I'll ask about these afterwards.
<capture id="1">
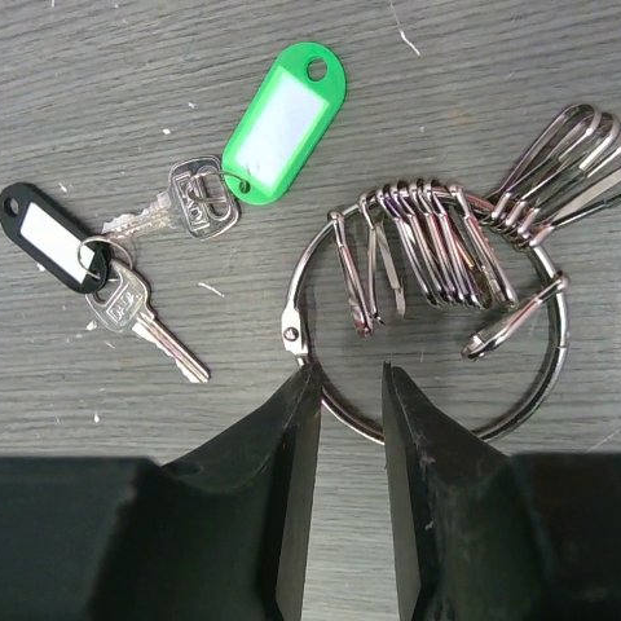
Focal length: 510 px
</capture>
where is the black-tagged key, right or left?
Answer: Left
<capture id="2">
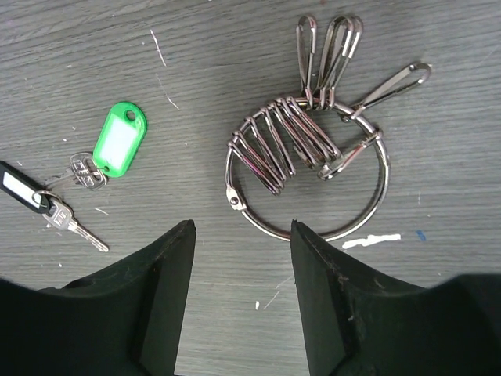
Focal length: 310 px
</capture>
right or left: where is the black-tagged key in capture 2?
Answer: Left
